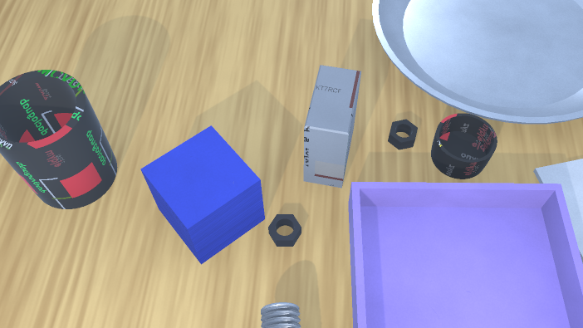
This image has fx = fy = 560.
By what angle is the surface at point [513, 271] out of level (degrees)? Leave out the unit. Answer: 0
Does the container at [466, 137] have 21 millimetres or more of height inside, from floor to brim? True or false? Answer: false
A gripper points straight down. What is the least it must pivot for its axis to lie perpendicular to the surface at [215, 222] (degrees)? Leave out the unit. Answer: 90
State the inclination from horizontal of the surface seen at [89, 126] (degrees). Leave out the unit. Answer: 90
